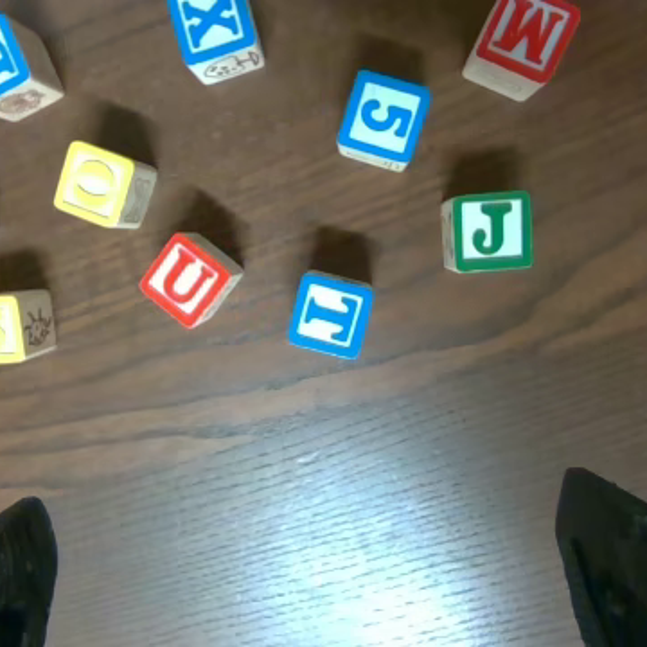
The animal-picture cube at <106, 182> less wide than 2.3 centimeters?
No

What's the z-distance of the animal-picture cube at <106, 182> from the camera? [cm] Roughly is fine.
Around 25 centimeters.

